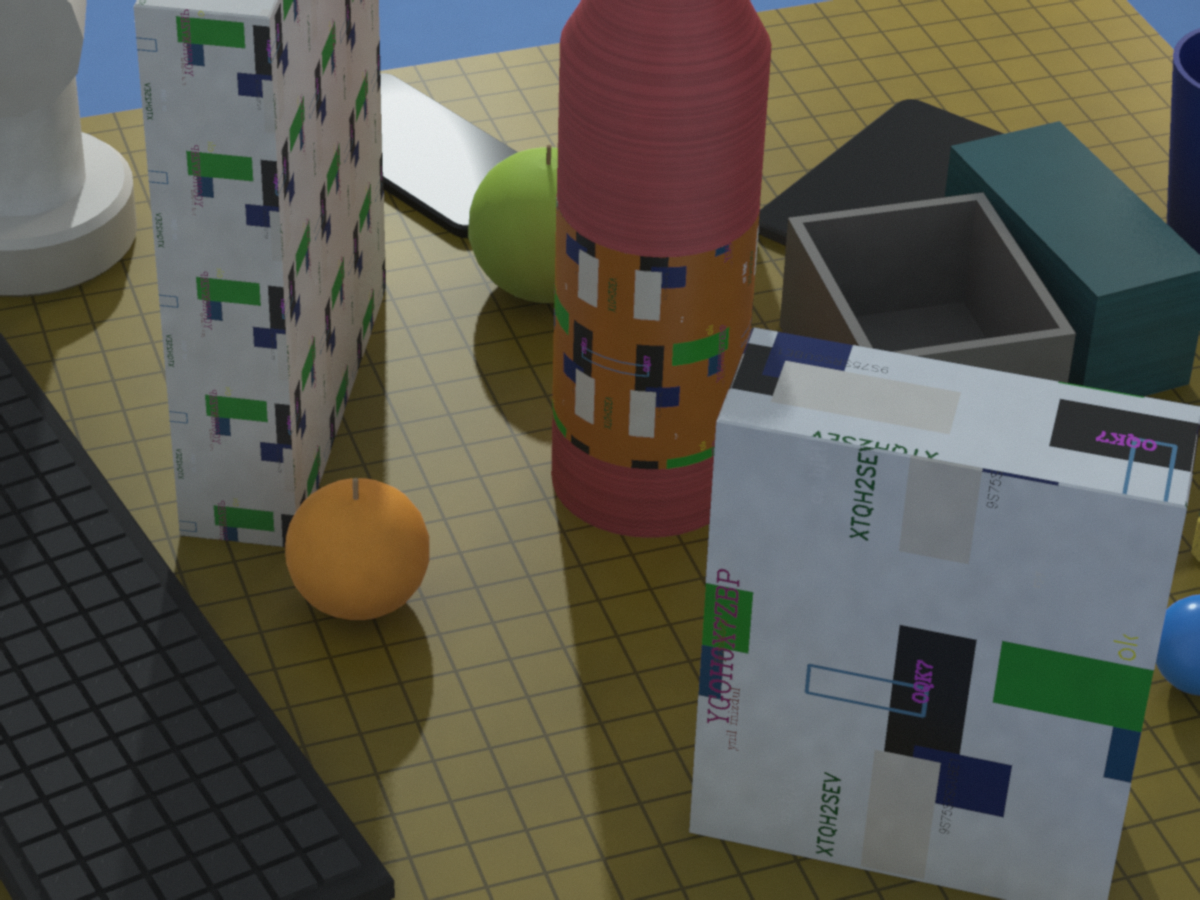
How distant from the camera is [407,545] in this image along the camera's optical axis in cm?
121.5

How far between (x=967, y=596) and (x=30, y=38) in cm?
56.1

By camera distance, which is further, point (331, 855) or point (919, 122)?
point (919, 122)

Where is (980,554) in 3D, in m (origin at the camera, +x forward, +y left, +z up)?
(1.021, -0.137, -0.038)

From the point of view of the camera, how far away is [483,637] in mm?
1237

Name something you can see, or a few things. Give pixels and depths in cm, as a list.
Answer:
- block [1092,255]: 135.3 cm

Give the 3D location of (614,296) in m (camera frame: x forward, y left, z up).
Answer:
(1.212, -0.006, 0.065)

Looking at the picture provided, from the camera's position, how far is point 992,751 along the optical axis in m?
1.08

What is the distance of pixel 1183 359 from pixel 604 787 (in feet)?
1.30

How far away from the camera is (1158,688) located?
122.3 cm

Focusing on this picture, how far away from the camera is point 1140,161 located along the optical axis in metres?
1.55

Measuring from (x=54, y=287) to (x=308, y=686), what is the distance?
31.5cm

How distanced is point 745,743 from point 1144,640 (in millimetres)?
169

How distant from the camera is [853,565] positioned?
3.413ft

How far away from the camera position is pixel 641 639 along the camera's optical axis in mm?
1238

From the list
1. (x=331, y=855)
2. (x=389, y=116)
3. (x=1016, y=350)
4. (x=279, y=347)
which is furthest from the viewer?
(x=389, y=116)

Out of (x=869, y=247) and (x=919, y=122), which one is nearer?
(x=869, y=247)

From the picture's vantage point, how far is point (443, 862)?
113.3 centimetres
